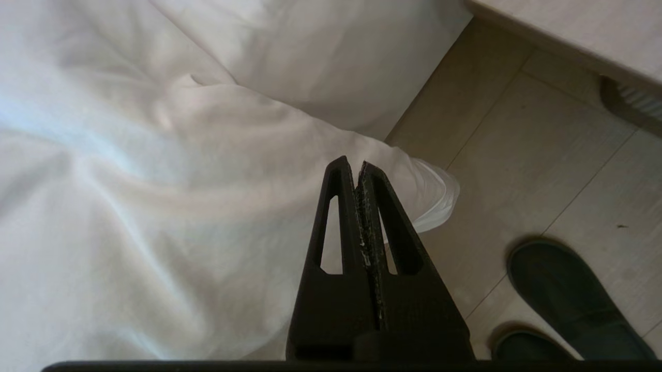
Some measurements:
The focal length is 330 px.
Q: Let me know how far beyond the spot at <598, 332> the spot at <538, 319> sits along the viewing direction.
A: Around 89 millimeters
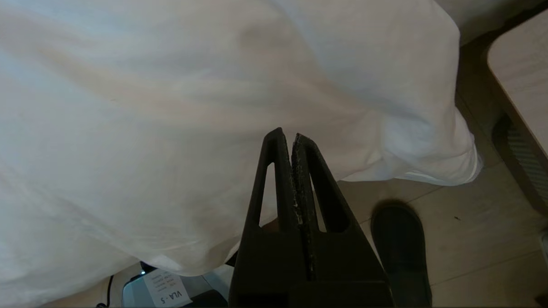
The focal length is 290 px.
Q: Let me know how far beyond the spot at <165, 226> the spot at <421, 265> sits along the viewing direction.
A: Around 458 millimeters
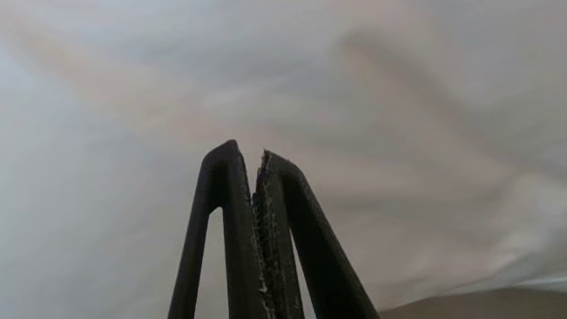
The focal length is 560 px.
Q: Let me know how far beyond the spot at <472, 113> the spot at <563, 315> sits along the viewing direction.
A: Around 537 millimeters
